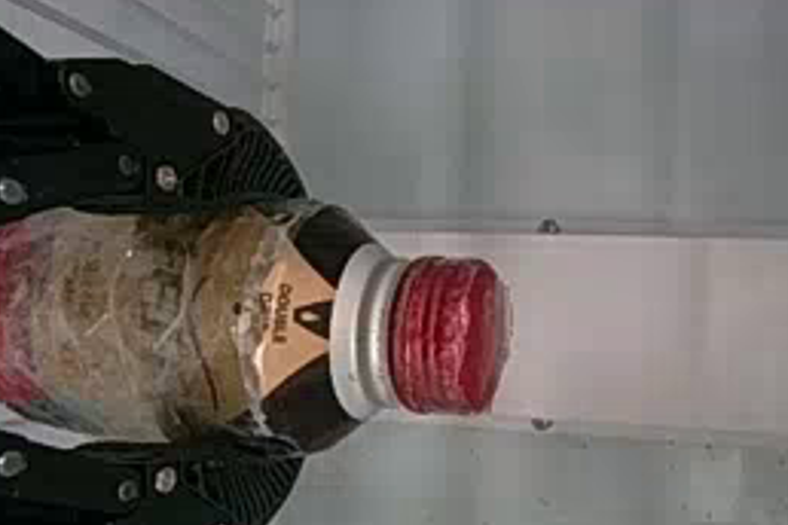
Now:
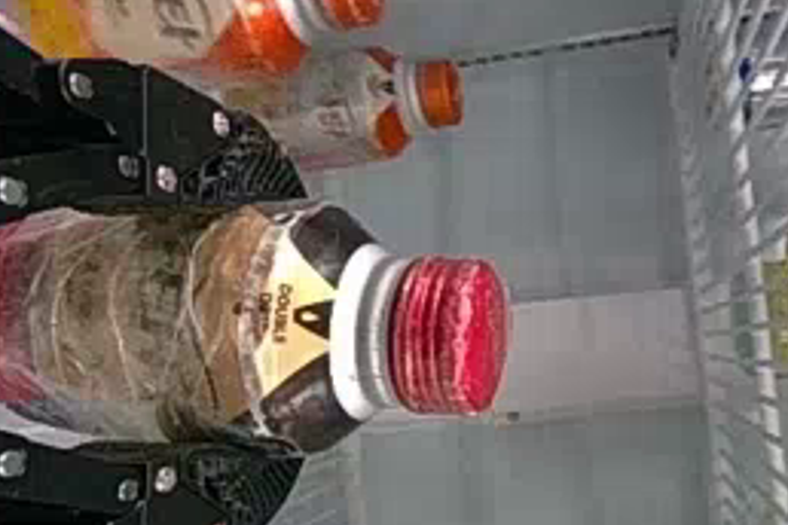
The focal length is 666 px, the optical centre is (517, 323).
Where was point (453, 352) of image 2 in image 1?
moved
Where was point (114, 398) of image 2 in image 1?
moved
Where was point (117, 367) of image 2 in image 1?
moved
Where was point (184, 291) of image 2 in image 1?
moved
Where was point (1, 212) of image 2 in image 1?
on the gripper
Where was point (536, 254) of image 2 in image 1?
[619, 153]
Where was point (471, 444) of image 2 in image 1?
[468, 458]
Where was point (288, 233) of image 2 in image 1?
moved
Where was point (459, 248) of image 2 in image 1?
[488, 128]
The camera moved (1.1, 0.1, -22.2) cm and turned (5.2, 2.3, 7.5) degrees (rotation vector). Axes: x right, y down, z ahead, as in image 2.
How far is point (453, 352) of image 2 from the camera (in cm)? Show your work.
In image 1: it moved, so can't triangulate
Depth by eye ≈ 15.1 cm
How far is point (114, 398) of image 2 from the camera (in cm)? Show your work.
In image 1: it moved, so can't triangulate
Depth by eye ≈ 15.5 cm
